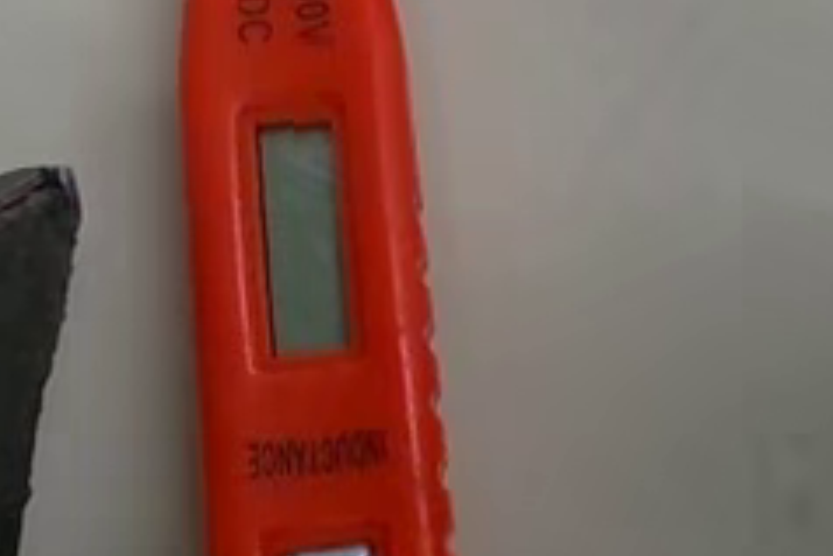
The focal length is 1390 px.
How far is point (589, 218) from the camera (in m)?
0.11
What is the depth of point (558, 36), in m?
0.11
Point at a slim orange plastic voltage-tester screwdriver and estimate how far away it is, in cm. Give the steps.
Pixel: (320, 326)
Opposite edges: (188, 162), (410, 139)
Apparent size = √((410 − 188)² + (162 − 139)²) = 223 px
Actual size ≈ 1.7 cm
Depth = focal length × actual size ÷ apparent size = 1390 × 1.7 ÷ 223 = 10.6 cm
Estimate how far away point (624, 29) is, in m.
0.11
